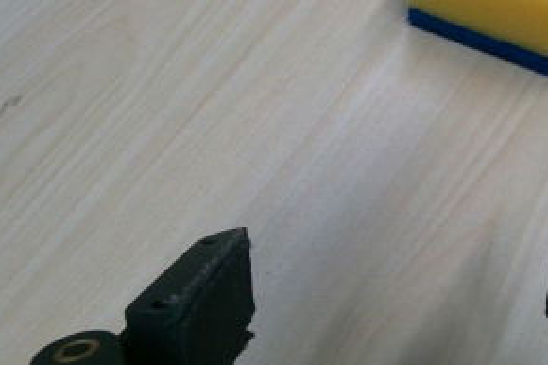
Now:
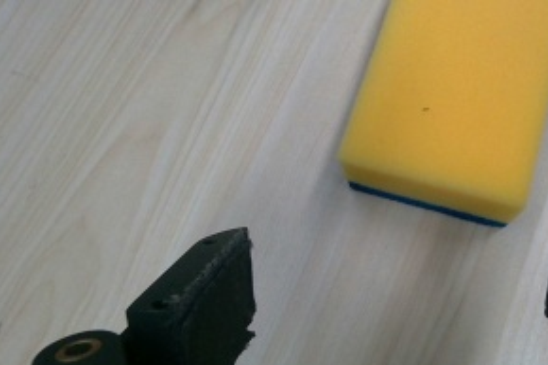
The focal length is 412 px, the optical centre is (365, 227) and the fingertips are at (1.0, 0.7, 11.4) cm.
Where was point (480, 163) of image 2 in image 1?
out of view
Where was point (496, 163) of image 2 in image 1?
out of view
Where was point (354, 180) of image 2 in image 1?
[414, 4]
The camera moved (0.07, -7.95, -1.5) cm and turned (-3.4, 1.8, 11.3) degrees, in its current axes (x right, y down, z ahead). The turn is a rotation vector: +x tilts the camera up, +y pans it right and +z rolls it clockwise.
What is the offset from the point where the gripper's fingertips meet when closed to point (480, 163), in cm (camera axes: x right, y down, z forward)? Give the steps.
Same point in image 1: out of view, so can't triangulate
Depth by eye: about 14.4 cm
Right of the camera = (x - centre x) * depth / focal length = (480 - 365) * 14.4 / 412 = 4.0 cm
Down from the camera = (y - centre y) * depth / focal length = (163 - 227) * 14.4 / 412 = -2.2 cm
Offset = (right, down, depth) - fingertips = (4.0, -2.2, 14.4) - (1.0, 0.7, 11.4) = (3.0, -2.9, 3.0) cm
If I closed now, would that point be between the fingertips? no
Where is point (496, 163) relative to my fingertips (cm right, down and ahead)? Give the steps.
Same point in image 1: out of view, so can't triangulate
Depth by eye: about 14.3 cm
Right of the camera = (x - centre x) * depth / focal length = (496 - 365) * 14.3 / 412 = 4.5 cm
Down from the camera = (y - centre y) * depth / focal length = (163 - 227) * 14.3 / 412 = -2.2 cm
Offset = (right, down, depth) - fingertips = (4.5, -2.2, 14.3) - (1.0, 0.7, 11.4) = (3.5, -2.9, 2.9) cm
If I closed now, would that point be between the fingertips? no
